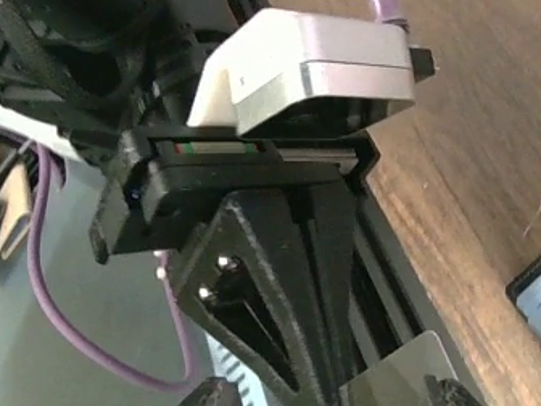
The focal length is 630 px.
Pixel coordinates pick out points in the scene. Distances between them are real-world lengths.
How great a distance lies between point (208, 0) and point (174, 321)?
29.7cm

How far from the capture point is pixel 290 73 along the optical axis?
16.2 centimetres

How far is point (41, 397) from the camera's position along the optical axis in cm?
63.1

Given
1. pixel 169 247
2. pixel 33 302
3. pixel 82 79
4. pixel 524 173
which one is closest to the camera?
pixel 169 247

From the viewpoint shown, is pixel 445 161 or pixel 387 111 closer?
pixel 387 111

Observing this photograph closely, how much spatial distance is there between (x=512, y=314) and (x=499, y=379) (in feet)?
0.109

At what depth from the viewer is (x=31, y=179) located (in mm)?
826

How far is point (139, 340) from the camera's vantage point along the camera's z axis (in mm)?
542

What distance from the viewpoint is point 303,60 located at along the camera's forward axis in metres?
0.159

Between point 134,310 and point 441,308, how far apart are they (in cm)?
30.5

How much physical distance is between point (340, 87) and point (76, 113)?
0.164 meters

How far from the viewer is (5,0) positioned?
8.40 inches

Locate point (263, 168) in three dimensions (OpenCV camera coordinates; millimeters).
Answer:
(-2, -12, 211)

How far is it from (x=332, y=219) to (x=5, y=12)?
0.131 m

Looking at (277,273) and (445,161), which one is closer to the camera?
(277,273)

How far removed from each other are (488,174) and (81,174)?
51.7 cm

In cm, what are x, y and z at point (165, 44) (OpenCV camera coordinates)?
(-4.1, -6.3, 25.0)

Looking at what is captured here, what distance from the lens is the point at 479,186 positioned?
35.7 centimetres

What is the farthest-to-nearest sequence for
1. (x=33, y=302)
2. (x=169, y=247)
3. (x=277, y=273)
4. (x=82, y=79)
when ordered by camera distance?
(x=33, y=302) → (x=82, y=79) → (x=169, y=247) → (x=277, y=273)

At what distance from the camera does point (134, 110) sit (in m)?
0.259

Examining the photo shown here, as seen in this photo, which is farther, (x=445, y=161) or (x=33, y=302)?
(x=33, y=302)

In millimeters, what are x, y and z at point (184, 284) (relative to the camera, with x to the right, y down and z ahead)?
(-31, 30, 235)

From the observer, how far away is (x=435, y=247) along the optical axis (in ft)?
1.196
